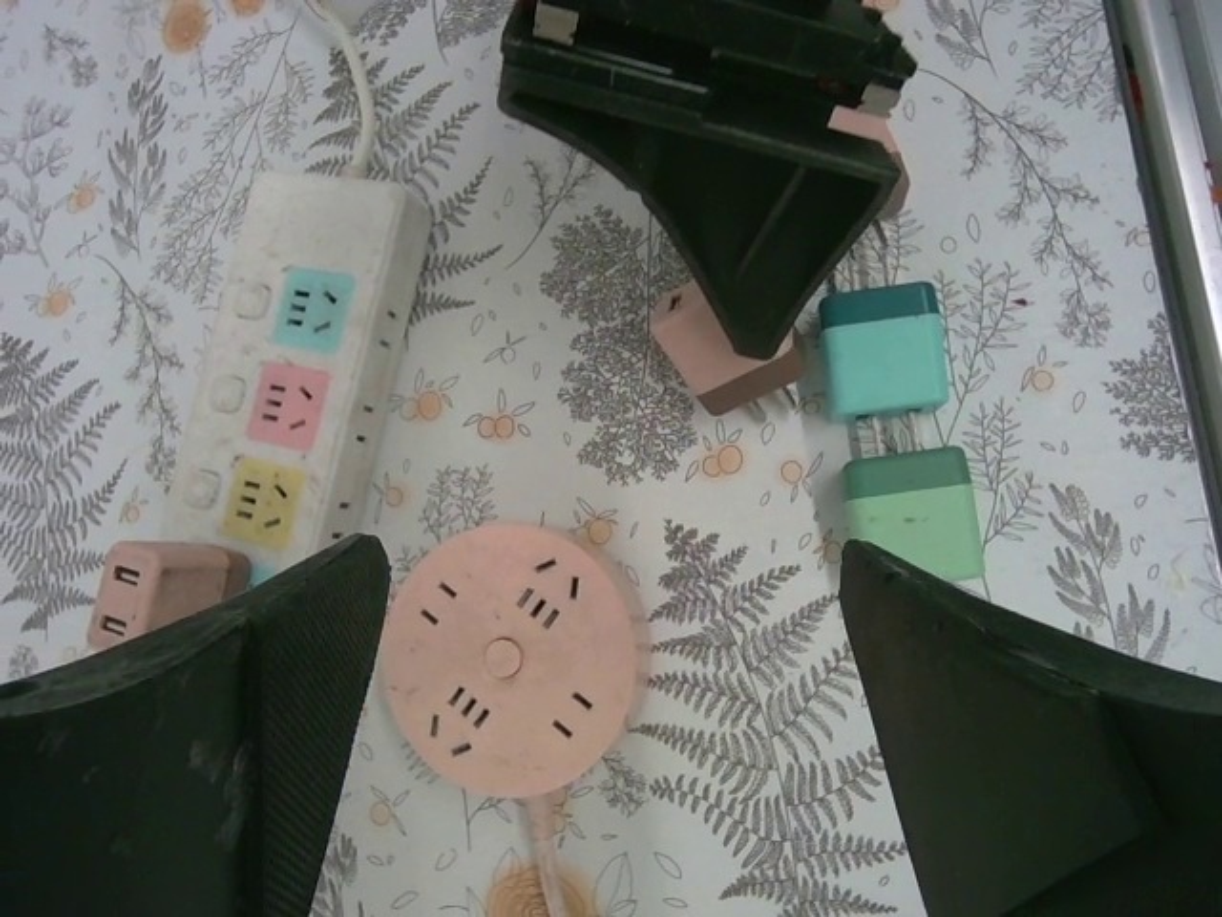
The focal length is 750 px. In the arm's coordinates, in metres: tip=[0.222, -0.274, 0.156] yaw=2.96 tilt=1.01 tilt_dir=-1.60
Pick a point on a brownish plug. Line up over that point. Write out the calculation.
Brownish plug: pixel (153, 593)
Where the gripper would land: (708, 553)
Offset right in the image: about -0.184 m
Offset up in the image: about -0.015 m
Image right, in the arm's axes = (cos(yaw), sin(yaw)) = (cos(2.96), sin(2.96)) = (-0.984, 0.181)
Image up, in the arm's axes = (-sin(yaw), cos(yaw)) = (-0.181, -0.984)
Move = offset right * image right + offset up * image up = -0.184 * (-0.984, 0.181) + (-0.015) * (-0.181, -0.984) = (0.184, -0.019) m
Target = tip + move = (0.222, -0.274) + (0.184, -0.019) = (0.406, -0.293) m
Distance to move = sqrt(0.184^2 + (-0.019)^2) = 0.185 m
Lined up before moving (within 0.02 m)? 0.185 >= 0.02, so no
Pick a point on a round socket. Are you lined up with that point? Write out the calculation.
Round socket: pixel (512, 660)
Where the gripper would land: (708, 553)
Offset right in the image: about -0.068 m
Offset up in the image: about -0.039 m
Image right, in the arm's axes = (cos(yaw), sin(yaw)) = (cos(2.96), sin(2.96)) = (-0.984, 0.181)
Image up, in the arm's axes = (-sin(yaw), cos(yaw)) = (-0.181, -0.984)
Move = offset right * image right + offset up * image up = -0.068 * (-0.984, 0.181) + (-0.039) * (-0.181, -0.984) = (0.074, 0.026) m
Target = tip + move = (0.222, -0.274) + (0.074, 0.026) = (0.296, -0.248) m
Distance to move = sqrt(0.074^2 + 0.026^2) = 0.078 m
Lined up (within 0.02 m)? 0.078 >= 0.02, so no
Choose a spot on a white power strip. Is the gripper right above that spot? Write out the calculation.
White power strip: pixel (296, 392)
Where the gripper would land: (708, 553)
Offset right in the image: about -0.166 m
Offset up in the image: about 0.066 m
Image right, in the arm's axes = (cos(yaw), sin(yaw)) = (cos(2.96), sin(2.96)) = (-0.984, 0.181)
Image up, in the arm's axes = (-sin(yaw), cos(yaw)) = (-0.181, -0.984)
Move = offset right * image right + offset up * image up = -0.166 * (-0.984, 0.181) + 0.066 * (-0.181, -0.984) = (0.151, -0.095) m
Target = tip + move = (0.222, -0.274) + (0.151, -0.095) = (0.373, -0.369) m
Distance to move = sqrt(0.151^2 + (-0.095)^2) = 0.178 m
Lined up (within 0.02 m)? 0.178 >= 0.02, so no
